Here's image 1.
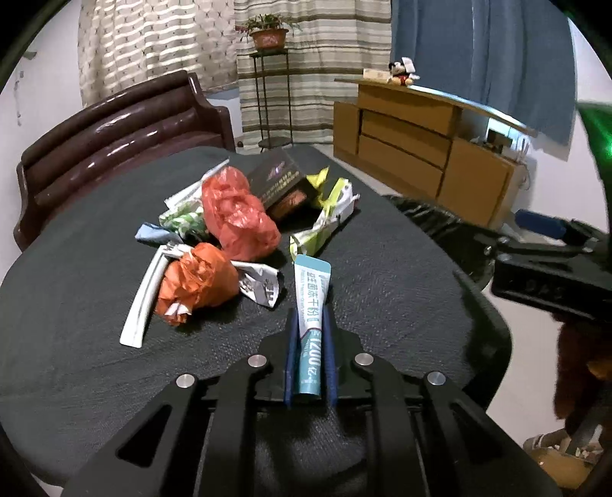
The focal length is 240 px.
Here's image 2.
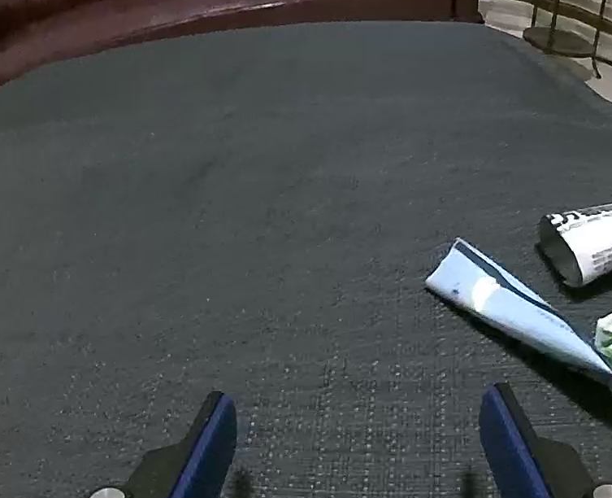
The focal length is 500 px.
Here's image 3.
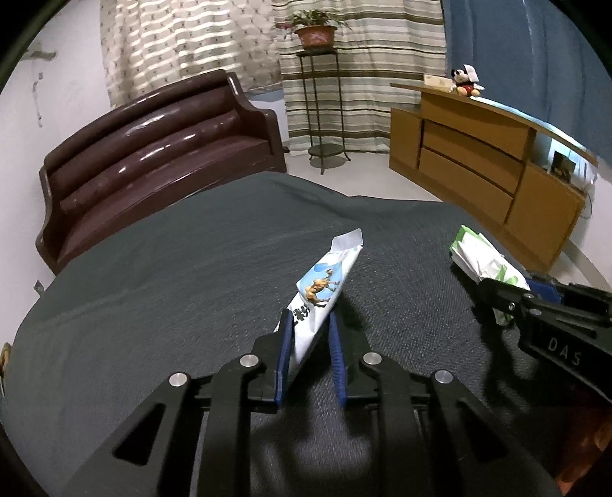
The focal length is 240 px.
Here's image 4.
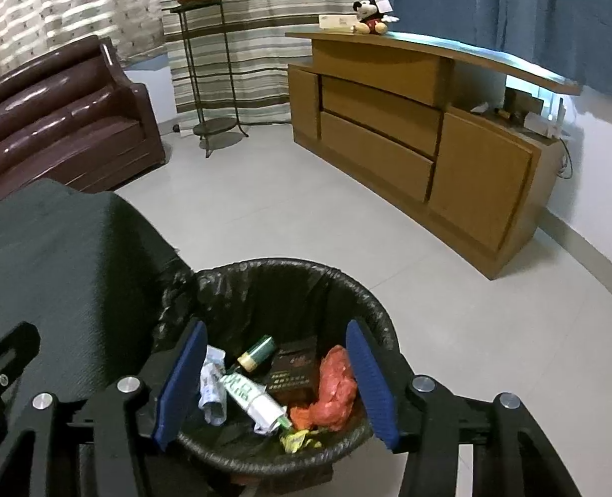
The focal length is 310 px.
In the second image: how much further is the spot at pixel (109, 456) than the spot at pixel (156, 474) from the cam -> around 2.4 in
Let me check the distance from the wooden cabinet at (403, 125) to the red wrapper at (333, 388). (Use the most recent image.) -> around 37.3 in
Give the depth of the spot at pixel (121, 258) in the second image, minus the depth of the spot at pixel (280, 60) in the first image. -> -46.6 in
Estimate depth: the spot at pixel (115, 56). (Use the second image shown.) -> around 17.7 in
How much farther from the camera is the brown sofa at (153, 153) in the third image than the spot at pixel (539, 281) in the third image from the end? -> 45.2 in
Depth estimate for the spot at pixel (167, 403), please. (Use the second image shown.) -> around 6.3 in
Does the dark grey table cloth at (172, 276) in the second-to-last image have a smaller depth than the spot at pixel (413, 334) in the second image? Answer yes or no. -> no
